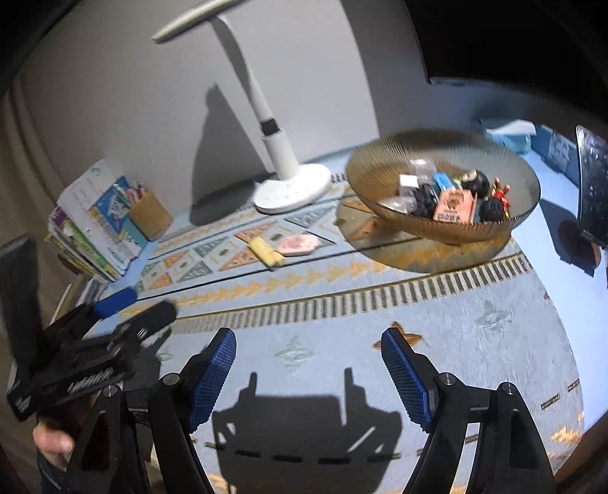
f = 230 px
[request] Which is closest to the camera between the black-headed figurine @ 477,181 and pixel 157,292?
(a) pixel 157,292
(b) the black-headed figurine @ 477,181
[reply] b
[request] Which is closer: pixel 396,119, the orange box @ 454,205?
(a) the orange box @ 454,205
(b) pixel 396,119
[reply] a
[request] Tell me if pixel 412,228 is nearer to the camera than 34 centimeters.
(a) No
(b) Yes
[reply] b
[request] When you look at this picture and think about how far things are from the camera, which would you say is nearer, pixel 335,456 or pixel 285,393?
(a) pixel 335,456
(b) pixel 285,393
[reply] a
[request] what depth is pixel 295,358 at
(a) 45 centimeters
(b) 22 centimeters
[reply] b
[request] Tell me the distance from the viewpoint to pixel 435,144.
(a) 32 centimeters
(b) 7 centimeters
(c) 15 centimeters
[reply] a
